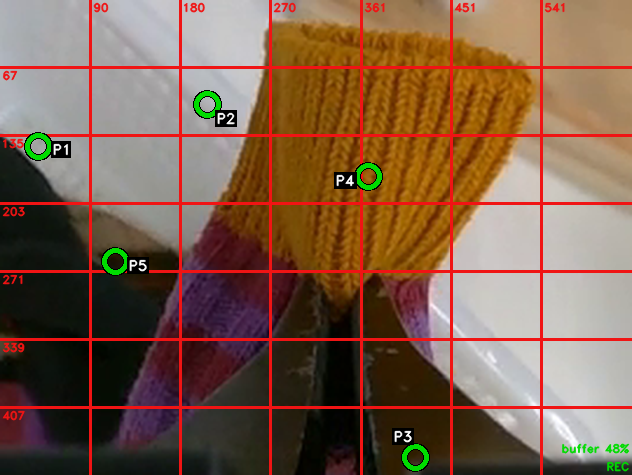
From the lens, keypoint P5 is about 42.1 cm away.
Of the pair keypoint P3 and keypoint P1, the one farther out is keypoint P1.
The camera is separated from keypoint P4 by 13.0 cm.
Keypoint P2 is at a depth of 35.3 cm.
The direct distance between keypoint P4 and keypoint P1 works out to 33.4 cm.
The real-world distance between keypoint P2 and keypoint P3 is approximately 28.7 cm.
